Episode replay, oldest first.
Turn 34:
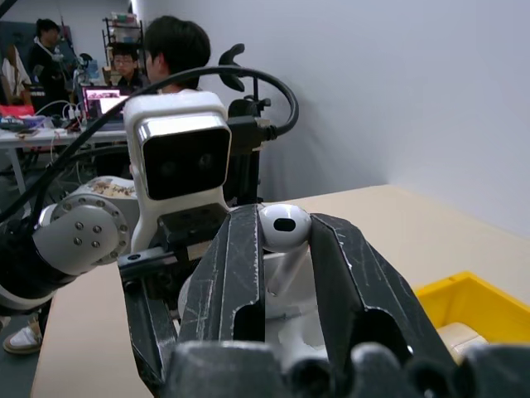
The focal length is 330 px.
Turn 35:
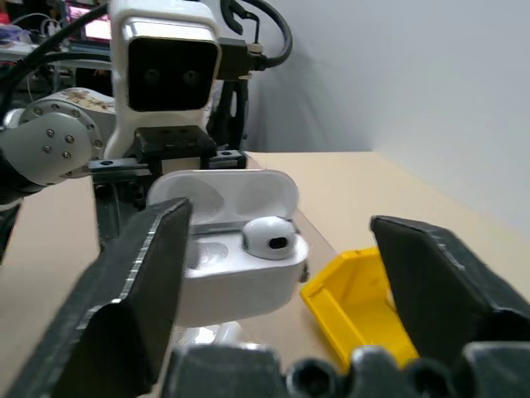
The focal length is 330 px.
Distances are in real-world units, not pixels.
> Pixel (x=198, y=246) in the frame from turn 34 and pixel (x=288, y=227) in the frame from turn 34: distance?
67 mm.
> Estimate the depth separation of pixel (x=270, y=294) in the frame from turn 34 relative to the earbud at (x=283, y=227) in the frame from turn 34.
25 mm.
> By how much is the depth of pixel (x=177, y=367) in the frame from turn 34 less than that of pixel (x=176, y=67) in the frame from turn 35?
101 mm.
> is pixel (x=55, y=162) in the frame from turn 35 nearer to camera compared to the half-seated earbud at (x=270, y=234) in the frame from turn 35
No.
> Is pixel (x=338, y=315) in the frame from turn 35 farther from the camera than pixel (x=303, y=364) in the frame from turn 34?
Yes.
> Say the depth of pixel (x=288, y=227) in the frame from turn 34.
96 mm.
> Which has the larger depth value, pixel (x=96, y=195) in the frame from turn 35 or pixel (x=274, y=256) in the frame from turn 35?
Pixel (x=96, y=195) in the frame from turn 35.
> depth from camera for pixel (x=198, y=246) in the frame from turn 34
150 mm.
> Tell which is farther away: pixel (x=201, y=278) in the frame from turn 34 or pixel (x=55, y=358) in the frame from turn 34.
Pixel (x=55, y=358) in the frame from turn 34.
